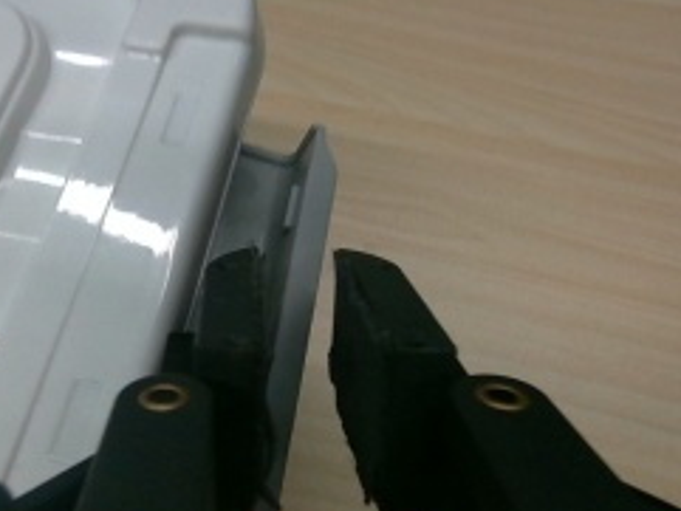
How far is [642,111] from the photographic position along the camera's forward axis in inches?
11.32

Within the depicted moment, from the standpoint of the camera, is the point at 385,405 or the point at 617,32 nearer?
the point at 385,405

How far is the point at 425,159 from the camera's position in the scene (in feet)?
0.871

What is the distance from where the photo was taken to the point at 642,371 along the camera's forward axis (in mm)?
229

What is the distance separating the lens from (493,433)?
0.069 metres

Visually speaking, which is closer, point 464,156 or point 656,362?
point 656,362

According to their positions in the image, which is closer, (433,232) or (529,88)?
(433,232)

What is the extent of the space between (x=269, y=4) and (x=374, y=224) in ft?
0.441

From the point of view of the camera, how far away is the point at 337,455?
0.679ft

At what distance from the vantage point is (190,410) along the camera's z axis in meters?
0.067

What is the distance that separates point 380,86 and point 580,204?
0.098m

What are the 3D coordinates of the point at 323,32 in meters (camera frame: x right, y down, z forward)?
(-0.009, -0.107, 0.296)

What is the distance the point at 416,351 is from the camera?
78 mm

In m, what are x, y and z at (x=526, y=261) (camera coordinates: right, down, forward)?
(0.069, 0.002, 0.247)

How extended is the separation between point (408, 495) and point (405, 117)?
0.708ft

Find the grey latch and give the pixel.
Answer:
[298, 210]

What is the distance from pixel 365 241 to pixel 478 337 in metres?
0.054

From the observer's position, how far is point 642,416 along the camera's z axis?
22.1 centimetres
